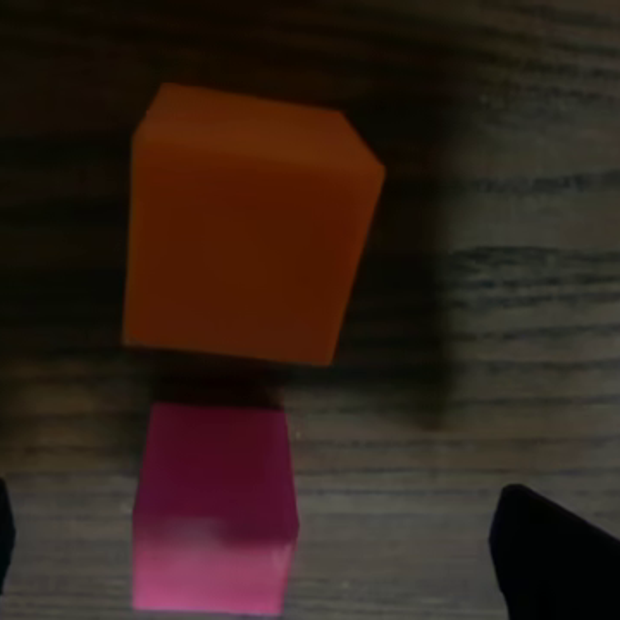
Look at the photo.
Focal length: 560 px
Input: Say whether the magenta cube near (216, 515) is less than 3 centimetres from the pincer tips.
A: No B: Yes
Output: B
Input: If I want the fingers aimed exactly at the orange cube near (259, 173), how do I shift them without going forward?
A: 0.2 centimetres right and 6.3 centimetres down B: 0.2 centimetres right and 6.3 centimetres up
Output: B
